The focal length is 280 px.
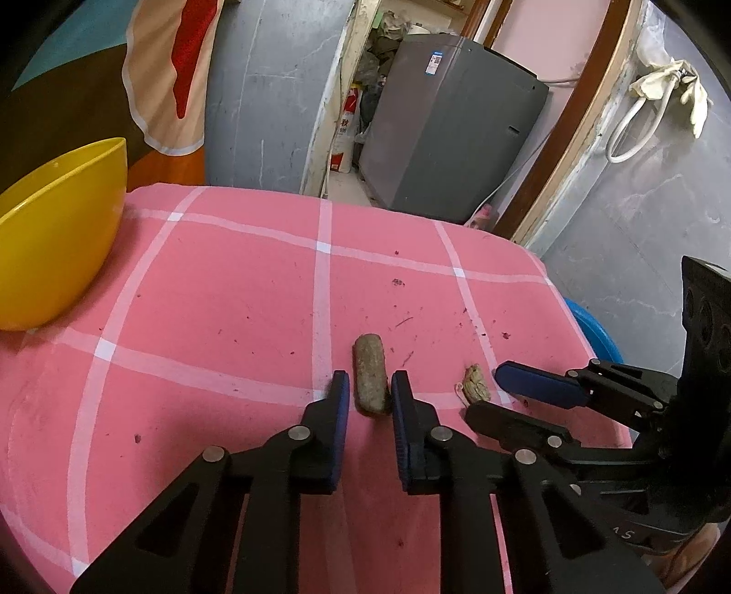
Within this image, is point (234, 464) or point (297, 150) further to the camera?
point (297, 150)

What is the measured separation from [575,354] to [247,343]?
23.1 centimetres

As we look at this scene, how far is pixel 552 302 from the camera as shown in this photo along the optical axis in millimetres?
213

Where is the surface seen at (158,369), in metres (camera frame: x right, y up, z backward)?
(-0.090, -0.026, -0.094)

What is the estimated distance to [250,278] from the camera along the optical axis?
14.5 cm

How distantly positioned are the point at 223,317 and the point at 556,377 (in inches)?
7.19

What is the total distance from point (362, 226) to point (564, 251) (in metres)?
0.918

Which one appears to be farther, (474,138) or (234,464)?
(474,138)

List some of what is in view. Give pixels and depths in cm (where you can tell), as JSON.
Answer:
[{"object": "yellow bowl", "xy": [50, 228]}, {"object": "brown cork-like stick", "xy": [369, 380], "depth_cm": 12.3}, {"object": "grey appliance", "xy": [448, 123], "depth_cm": 82.0}, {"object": "pink checked tablecloth", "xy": [219, 292], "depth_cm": 13.1}]

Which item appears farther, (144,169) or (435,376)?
(144,169)

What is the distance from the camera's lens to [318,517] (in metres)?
0.083

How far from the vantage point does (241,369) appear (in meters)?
0.112

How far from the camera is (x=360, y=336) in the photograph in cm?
13.9

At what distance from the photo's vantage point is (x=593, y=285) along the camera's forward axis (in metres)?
0.681

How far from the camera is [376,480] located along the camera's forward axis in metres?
0.099

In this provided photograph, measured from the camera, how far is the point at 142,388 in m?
0.085

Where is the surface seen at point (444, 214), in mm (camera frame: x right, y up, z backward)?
(348, 415, -1171)

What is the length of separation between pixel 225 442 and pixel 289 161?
0.576m
